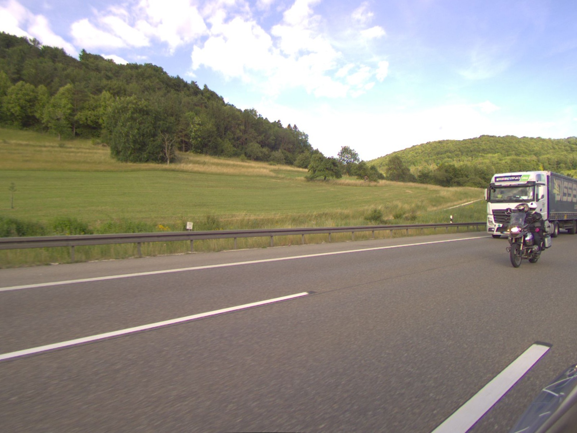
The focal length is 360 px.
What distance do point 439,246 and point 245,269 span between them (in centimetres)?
1022

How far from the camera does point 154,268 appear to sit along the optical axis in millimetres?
9210

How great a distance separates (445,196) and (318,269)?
7799cm

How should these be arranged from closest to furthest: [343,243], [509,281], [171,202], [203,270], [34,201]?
1. [509,281]
2. [203,270]
3. [343,243]
4. [34,201]
5. [171,202]

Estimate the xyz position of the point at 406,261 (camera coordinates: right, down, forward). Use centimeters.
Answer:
(357, 129, 1110)

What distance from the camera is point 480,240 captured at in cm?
1971

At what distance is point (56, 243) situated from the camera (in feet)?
32.9

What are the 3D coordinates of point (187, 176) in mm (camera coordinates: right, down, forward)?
(-21120, -8044, 73288)

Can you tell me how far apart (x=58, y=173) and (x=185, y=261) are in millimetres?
62982

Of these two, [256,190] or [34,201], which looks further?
[256,190]

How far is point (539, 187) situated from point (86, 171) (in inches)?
2757

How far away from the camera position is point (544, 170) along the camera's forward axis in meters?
21.9

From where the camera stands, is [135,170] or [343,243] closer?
[343,243]

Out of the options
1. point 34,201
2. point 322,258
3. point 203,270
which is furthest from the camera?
point 34,201

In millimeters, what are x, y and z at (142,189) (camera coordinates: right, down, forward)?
(-21692, -3847, 52020)

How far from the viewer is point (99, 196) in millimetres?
42618

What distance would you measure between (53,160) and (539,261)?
84.2m

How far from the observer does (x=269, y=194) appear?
205 feet

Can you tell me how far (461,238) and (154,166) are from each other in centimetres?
6930

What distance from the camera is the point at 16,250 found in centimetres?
1091

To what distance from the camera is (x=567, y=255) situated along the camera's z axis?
12.9 metres

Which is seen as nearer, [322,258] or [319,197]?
[322,258]

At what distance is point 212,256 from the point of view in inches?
459
